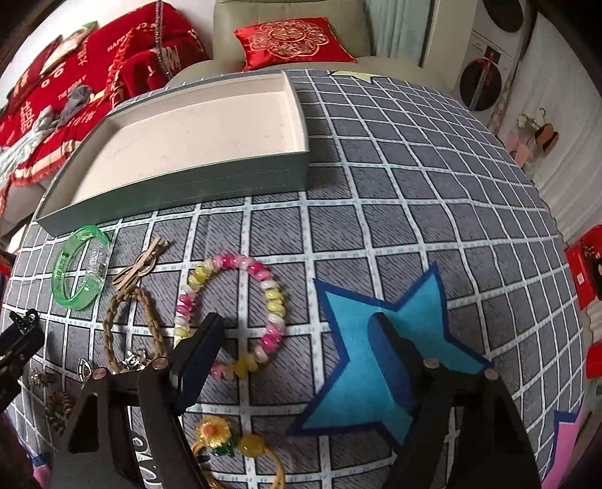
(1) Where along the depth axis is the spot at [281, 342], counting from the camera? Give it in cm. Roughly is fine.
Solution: 12 centimetres
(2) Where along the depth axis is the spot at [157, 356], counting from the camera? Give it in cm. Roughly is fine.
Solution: 11 centimetres
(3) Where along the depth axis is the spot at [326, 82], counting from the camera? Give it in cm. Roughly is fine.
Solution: 29 centimetres
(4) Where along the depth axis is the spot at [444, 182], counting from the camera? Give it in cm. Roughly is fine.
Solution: 18 centimetres
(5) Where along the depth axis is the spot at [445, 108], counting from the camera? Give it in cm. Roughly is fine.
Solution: 28 centimetres
